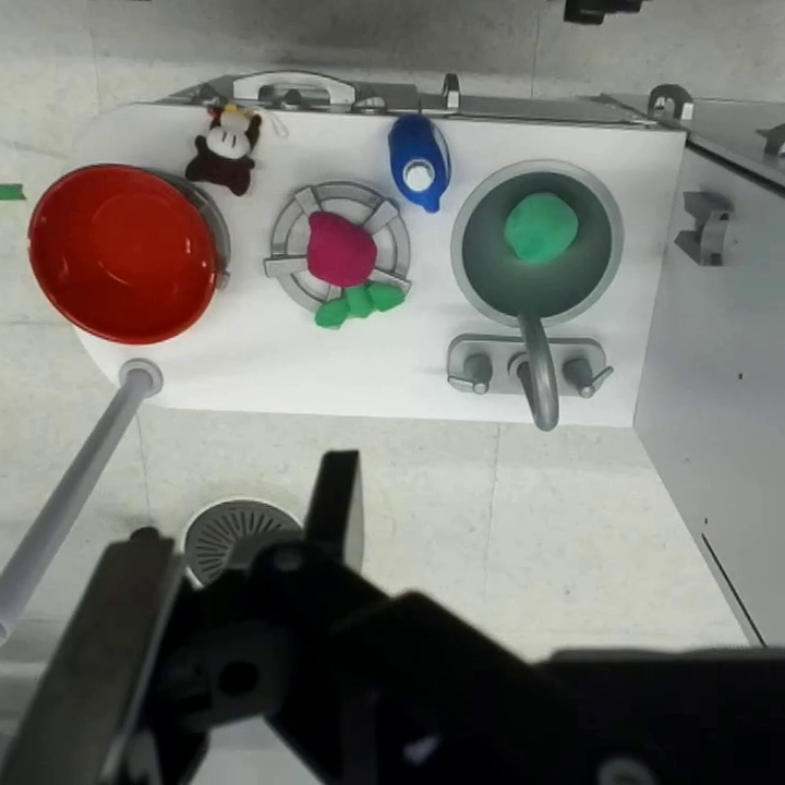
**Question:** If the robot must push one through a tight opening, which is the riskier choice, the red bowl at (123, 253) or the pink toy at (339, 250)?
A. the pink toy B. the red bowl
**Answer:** B.

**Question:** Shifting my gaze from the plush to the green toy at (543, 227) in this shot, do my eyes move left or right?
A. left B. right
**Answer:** B.

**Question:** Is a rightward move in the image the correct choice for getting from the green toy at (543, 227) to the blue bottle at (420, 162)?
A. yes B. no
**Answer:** B.

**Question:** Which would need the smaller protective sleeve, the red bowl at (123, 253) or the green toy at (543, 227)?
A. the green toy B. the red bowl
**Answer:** A.

